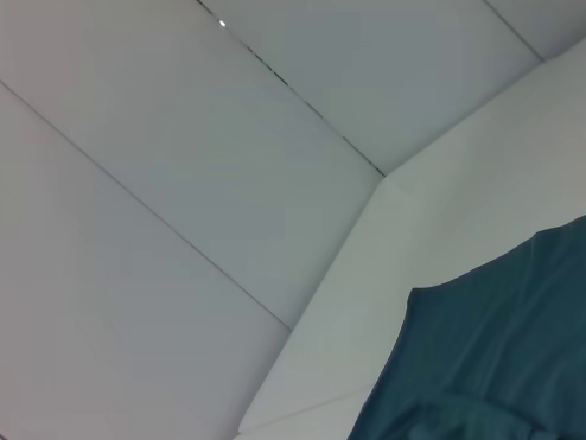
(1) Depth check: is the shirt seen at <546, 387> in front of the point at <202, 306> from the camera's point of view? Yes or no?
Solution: Yes
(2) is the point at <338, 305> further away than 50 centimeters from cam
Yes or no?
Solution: Yes
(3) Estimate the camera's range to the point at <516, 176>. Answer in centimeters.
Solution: 84.8 centimeters
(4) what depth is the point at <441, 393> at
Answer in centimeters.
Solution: 60.2 centimeters
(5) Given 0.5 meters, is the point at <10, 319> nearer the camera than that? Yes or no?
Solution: No
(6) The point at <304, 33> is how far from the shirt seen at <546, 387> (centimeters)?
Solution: 89.4 centimeters
